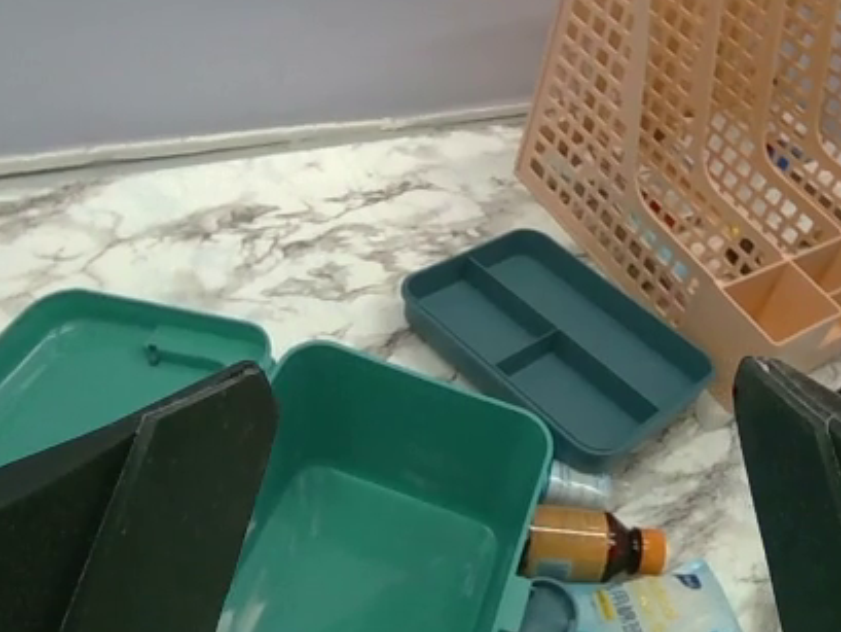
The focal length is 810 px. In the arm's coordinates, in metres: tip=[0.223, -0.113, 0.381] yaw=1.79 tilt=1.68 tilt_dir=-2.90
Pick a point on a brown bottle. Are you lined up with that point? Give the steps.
Brown bottle: pixel (578, 544)
Going straight down, the gripper lands: below the image
Error right in the image ≈ 0.106 m
Error up in the image ≈ 0.145 m
Image right, in the arm's axes = (cos(yaw), sin(yaw)) = (cos(1.79), sin(1.79)) = (-0.217, 0.976)
Image up, in the arm's axes = (-sin(yaw), cos(yaw)) = (-0.976, -0.217)
Move = error right · image right + error up · image up = 0.106 · (-0.217, 0.976) + 0.145 · (-0.976, -0.217) = (-0.165, 0.072) m
New position = tip + move = (0.223, -0.113) + (-0.165, 0.072) = (0.058, -0.041) m
Distance to move = √((-0.165)² + 0.072²) = 0.180 m
Lined up (within 0.02 m)? 0.180 ≥ 0.02, so no
